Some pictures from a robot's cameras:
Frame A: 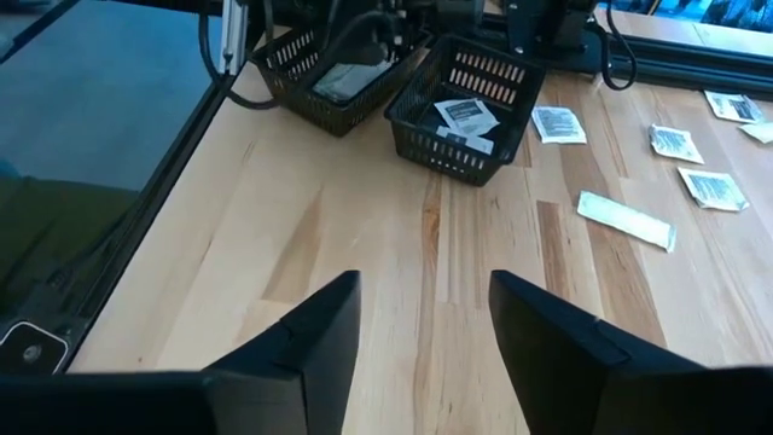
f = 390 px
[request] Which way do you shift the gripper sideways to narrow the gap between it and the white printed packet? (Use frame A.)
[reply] right
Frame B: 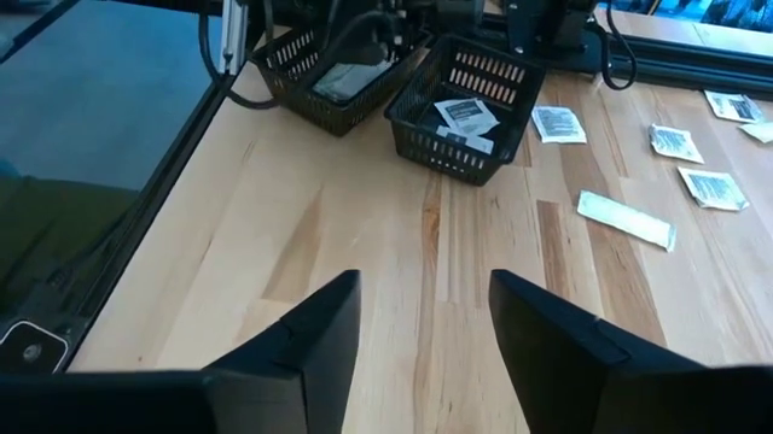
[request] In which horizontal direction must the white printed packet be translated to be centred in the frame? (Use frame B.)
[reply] left
